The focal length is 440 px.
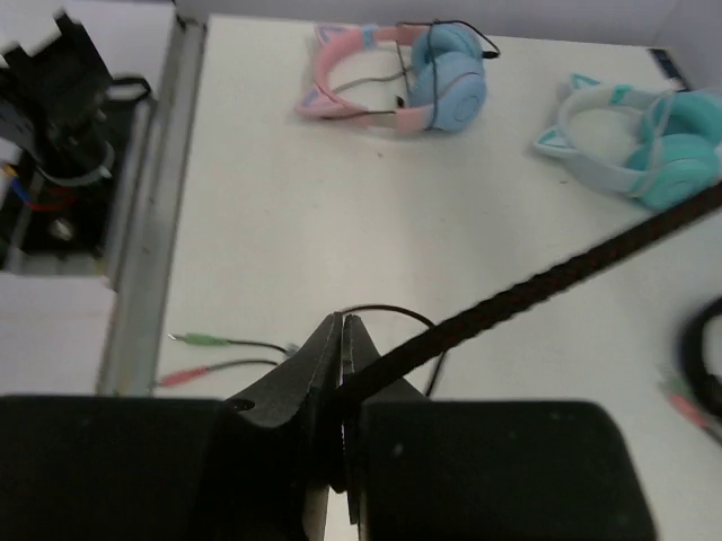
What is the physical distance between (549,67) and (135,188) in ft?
1.86

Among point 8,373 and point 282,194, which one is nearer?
point 8,373

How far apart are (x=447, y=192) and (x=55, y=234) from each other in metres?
0.38

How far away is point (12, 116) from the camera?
0.33 m

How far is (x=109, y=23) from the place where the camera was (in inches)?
21.71

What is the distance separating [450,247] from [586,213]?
172mm

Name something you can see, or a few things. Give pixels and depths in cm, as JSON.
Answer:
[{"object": "teal headphones", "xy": [643, 148], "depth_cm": 47.9}, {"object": "pink headphones", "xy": [395, 79], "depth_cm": 55.9}]

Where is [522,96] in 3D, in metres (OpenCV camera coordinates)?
(0.213, -0.239, 0.579)

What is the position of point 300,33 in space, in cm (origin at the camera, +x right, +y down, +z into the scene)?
(-8.2, -32.8, 59.0)

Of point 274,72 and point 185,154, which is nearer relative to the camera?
point 185,154

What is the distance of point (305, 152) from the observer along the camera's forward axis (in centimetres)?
48.5

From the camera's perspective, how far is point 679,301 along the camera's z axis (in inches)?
17.54

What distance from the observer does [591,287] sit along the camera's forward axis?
0.44 m

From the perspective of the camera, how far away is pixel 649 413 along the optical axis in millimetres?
383

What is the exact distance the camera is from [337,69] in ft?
1.82

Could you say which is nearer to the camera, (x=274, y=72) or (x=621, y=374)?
(x=621, y=374)

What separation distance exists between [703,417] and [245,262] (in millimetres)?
430

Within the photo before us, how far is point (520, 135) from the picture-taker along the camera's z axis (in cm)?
54.1
